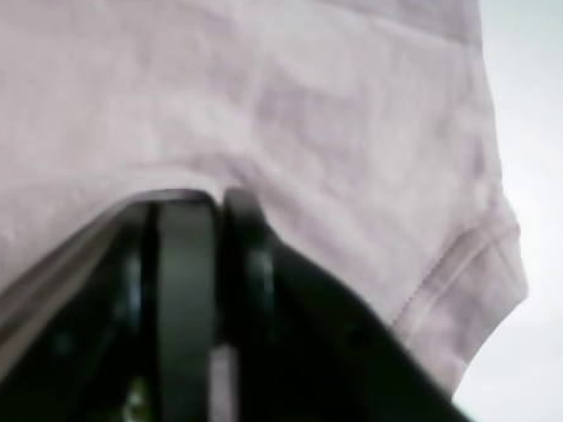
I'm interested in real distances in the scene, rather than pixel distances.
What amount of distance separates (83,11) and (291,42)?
7.3cm

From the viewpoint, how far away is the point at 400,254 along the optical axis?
0.236 meters

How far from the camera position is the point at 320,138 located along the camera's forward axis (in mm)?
240

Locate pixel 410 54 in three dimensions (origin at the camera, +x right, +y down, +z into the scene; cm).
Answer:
(4.5, -5.5, 25.5)

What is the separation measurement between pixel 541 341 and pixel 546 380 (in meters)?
0.014

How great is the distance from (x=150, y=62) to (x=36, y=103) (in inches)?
1.61

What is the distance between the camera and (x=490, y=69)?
262 mm

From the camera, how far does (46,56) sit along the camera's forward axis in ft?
0.734

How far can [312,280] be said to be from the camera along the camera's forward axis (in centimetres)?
9.5

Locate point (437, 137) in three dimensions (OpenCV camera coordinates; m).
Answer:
(0.054, -0.025, 0.250)

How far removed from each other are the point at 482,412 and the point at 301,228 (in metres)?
0.087

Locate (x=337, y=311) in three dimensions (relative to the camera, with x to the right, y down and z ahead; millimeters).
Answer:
(7, 13, 88)

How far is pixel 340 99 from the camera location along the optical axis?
24.5 centimetres

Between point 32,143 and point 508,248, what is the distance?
0.167m

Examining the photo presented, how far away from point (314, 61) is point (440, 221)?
71mm

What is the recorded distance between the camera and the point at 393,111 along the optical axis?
0.249 metres

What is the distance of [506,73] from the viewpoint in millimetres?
263

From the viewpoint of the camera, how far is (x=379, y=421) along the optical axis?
6.8 centimetres
